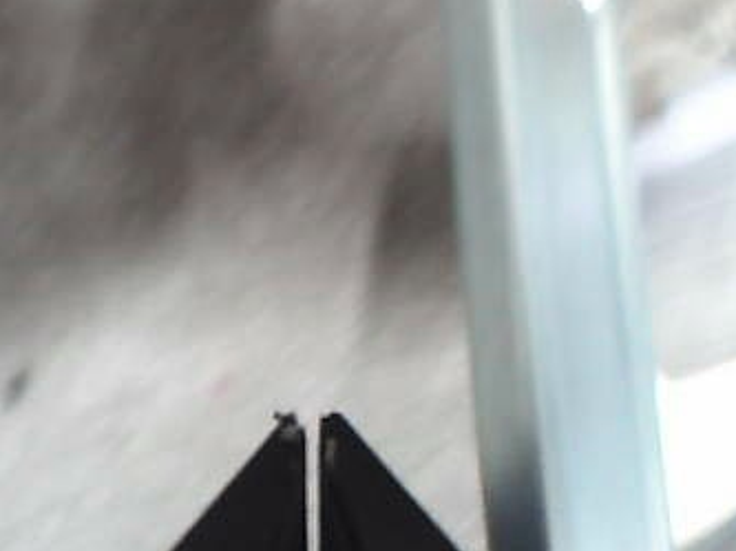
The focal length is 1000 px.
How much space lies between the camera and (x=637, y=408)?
14.2 centimetres

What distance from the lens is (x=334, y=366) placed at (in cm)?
20.1

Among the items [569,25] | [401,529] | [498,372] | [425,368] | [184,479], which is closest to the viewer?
[401,529]

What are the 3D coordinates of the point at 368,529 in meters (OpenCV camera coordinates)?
(0.000, 0.023, 0.092)

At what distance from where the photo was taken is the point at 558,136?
0.432 feet

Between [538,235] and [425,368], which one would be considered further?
[425,368]

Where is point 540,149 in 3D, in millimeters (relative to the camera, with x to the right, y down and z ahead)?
(22, -16, 127)

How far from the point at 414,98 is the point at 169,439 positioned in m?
0.085

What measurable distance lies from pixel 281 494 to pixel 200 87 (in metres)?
0.080

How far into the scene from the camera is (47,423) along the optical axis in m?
0.147

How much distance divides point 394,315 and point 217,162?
0.212 ft

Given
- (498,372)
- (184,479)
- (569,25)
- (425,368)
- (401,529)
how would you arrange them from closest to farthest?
1. (401,529)
2. (498,372)
3. (569,25)
4. (184,479)
5. (425,368)

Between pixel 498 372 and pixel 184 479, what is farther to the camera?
pixel 184 479

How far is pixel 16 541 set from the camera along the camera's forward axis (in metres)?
0.147

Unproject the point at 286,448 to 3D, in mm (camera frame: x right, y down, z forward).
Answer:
(-9, 19, 110)

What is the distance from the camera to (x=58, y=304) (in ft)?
0.471

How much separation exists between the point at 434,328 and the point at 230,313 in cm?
6.8

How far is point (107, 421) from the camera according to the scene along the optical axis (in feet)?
0.511

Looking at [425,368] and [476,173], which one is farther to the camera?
[425,368]

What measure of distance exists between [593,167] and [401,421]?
0.099m

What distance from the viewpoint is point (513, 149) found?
12.2 cm

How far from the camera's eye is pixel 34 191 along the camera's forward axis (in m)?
0.136
